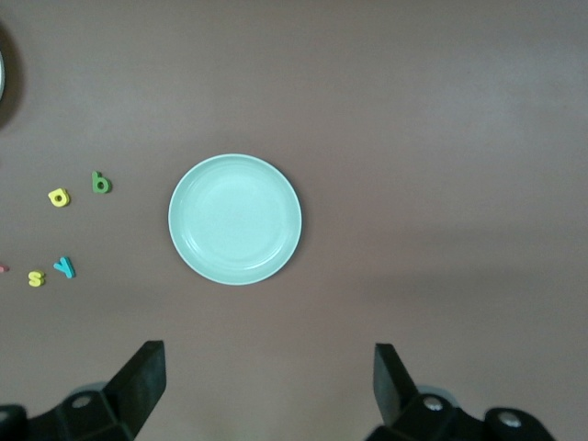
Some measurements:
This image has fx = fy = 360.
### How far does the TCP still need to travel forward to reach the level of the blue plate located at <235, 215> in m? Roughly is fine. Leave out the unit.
0.39

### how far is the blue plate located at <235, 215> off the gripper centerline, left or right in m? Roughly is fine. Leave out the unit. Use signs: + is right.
-0.08

